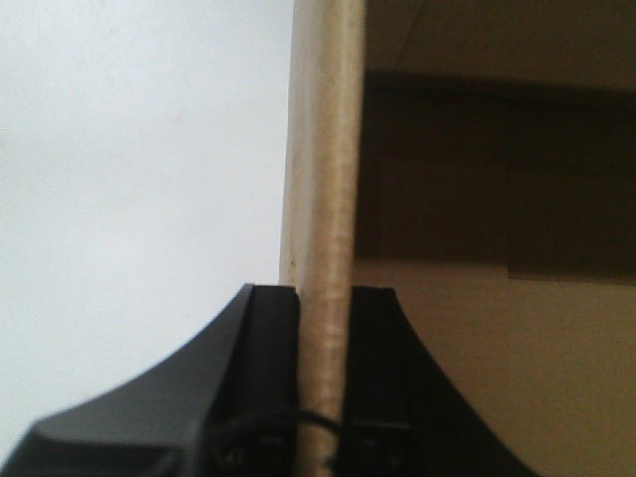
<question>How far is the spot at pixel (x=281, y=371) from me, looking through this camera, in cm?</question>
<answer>Roughly 8.6 cm.</answer>
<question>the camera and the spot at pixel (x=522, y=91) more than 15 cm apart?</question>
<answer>yes</answer>
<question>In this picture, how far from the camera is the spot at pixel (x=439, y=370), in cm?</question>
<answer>Looks like 8.8 cm.</answer>
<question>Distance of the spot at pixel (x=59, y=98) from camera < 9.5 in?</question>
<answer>no</answer>
